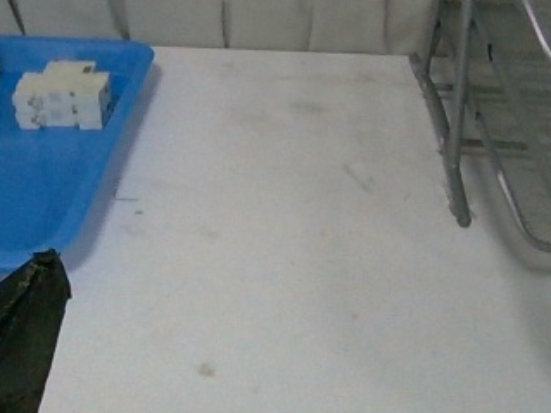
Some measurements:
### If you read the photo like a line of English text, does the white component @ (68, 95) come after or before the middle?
Before

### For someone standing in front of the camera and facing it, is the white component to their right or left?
Right

